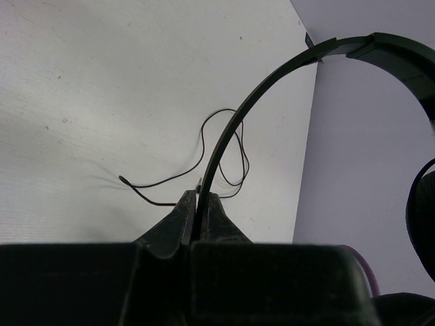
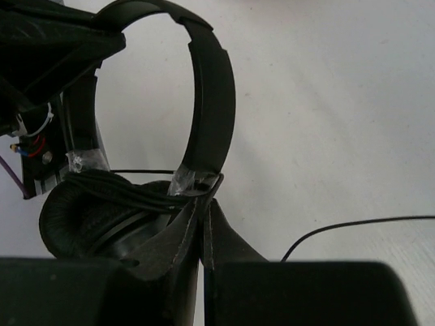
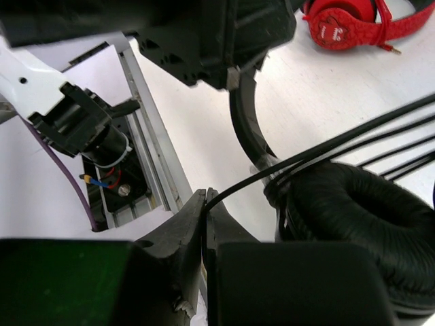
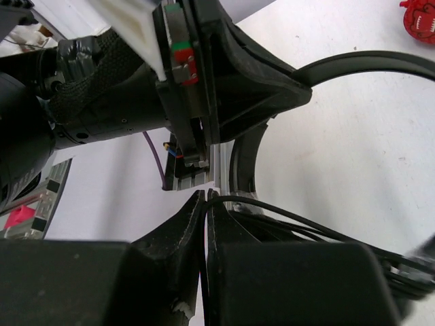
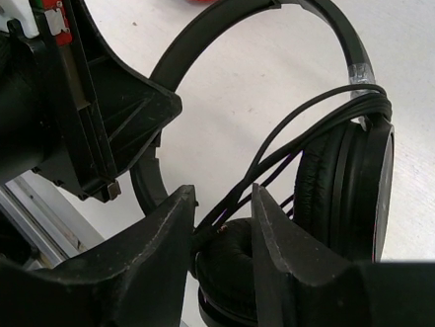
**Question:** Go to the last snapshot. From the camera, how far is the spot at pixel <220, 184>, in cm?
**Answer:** 40.0 centimetres, roughly.

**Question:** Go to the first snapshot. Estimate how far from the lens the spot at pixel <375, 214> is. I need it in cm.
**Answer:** The camera is 69.9 centimetres from the spot at pixel <375, 214>.

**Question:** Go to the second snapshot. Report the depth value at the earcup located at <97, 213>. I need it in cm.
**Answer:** 21.0 centimetres.

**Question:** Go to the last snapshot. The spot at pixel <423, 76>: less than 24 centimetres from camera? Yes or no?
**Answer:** No.

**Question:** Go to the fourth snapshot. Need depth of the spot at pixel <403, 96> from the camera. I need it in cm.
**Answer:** Approximately 32.6 centimetres.

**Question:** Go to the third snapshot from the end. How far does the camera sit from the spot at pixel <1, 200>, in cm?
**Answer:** Estimated at 47.9 centimetres.

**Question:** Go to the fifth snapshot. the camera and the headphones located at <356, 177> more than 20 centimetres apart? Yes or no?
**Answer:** No.

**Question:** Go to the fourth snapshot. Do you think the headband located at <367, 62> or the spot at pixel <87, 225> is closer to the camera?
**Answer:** The headband located at <367, 62> is nearer.

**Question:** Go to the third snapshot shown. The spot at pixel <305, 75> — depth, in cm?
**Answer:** I'd estimate 40.5 centimetres.

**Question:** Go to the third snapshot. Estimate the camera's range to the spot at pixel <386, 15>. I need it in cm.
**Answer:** The depth is 33.7 centimetres.

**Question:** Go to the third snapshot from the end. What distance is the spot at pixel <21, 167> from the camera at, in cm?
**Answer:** Its depth is about 50.4 centimetres.

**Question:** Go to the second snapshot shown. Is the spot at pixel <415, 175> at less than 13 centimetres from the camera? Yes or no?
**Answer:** No.

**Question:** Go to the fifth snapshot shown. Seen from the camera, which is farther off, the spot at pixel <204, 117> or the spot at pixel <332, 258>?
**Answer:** It would be the spot at pixel <204, 117>.

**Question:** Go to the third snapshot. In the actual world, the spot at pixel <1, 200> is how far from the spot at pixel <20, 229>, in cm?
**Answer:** They're about 9.2 centimetres apart.

